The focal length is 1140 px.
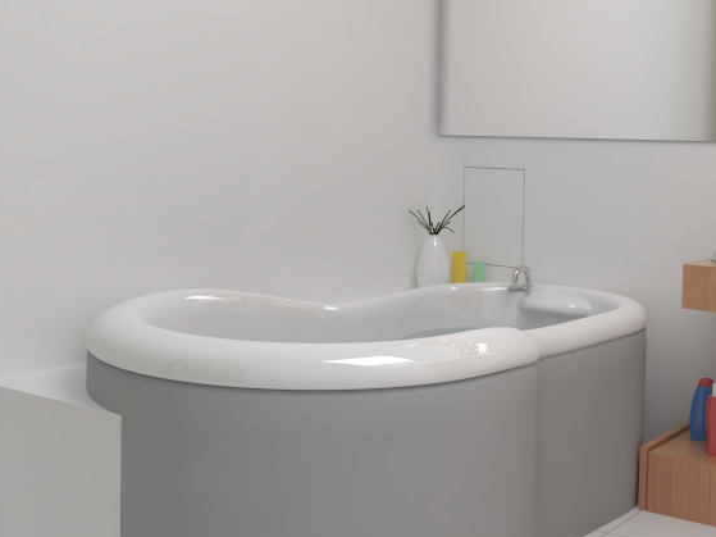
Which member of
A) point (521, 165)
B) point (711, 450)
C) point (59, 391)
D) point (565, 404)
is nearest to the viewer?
point (59, 391)

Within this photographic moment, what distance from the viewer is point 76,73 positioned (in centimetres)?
268

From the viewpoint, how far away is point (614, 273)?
3.61 meters

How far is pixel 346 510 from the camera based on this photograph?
2.16 m

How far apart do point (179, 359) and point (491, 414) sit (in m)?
0.63

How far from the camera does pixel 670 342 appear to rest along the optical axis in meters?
3.52

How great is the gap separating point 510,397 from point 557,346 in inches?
20.6

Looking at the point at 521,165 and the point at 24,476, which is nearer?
the point at 24,476

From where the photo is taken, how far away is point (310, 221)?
343 centimetres

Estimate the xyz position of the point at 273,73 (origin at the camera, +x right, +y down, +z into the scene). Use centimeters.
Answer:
(-24, -56, 323)

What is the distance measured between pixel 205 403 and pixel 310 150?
1380mm

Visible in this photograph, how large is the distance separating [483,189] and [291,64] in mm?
910

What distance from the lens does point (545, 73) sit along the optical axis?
3.68m

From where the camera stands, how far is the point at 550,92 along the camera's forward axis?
145 inches

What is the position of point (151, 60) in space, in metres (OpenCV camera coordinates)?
(-0.52, -0.53, 2.86)

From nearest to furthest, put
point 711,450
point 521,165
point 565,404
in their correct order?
point 565,404
point 711,450
point 521,165

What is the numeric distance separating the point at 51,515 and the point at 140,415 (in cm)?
38

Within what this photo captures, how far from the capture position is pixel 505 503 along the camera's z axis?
238cm

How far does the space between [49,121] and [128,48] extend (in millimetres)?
301

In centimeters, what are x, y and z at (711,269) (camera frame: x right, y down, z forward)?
(95, 0, 305)

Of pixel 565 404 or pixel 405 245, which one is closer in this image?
pixel 565 404

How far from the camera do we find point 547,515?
288 cm

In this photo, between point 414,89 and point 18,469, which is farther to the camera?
point 414,89
